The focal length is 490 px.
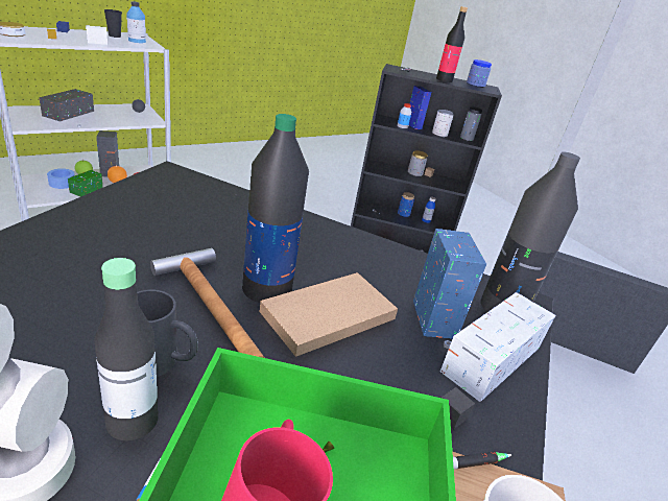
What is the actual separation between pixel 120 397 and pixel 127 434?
65mm

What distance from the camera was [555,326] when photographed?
2.247 metres

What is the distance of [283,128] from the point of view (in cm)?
69.5

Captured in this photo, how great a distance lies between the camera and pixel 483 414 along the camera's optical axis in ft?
2.287

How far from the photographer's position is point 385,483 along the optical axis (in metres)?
0.578

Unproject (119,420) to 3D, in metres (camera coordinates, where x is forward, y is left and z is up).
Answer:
(0.554, 0.245, -0.194)

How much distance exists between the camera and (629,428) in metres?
1.914

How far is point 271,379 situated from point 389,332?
260 millimetres

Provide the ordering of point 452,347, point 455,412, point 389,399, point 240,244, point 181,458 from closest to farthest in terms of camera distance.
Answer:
1. point 181,458
2. point 389,399
3. point 455,412
4. point 452,347
5. point 240,244

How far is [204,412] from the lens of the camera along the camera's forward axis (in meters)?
0.591

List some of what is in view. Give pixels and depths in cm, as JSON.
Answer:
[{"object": "marker", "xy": [478, 459], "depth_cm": 61.5}, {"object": "bottle", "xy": [534, 235], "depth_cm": 80.3}, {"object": "box", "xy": [496, 344], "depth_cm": 71.4}]

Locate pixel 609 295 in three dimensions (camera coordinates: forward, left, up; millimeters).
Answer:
(2087, -1183, -195)

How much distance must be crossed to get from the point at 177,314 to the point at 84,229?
31.3 cm

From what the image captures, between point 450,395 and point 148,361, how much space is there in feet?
1.307

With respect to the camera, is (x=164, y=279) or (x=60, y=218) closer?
(x=164, y=279)

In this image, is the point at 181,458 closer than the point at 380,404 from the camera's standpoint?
Yes

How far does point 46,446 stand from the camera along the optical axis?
506 mm

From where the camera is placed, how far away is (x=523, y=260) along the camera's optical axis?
0.829 m
